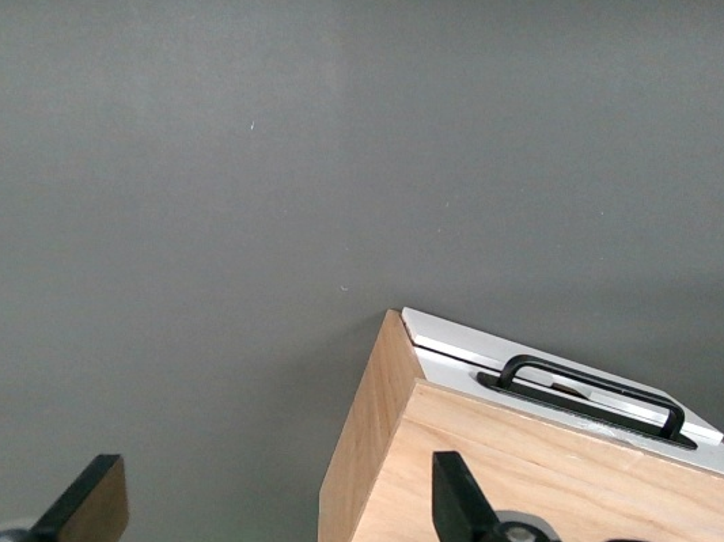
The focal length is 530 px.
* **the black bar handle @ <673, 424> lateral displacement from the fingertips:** 322mm right
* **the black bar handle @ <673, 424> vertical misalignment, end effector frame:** 81mm down
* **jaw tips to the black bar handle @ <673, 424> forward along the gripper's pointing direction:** 284mm
